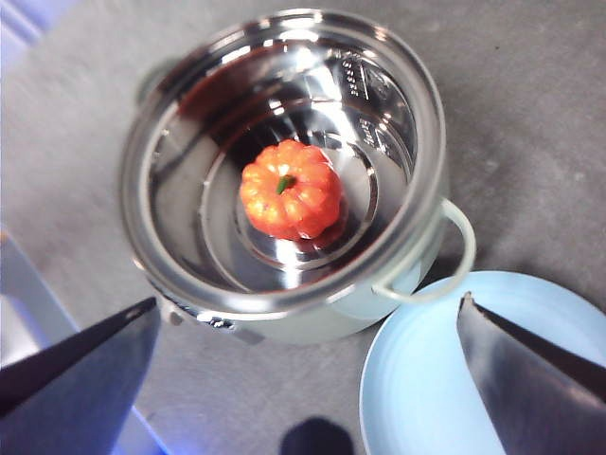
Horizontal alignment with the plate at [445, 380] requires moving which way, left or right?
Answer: Right
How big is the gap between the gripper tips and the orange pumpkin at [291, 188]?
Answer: 184 mm
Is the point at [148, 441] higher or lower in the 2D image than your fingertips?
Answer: Lower
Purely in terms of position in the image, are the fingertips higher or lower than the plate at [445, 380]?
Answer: Higher
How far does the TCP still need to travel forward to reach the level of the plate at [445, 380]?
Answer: 154 mm
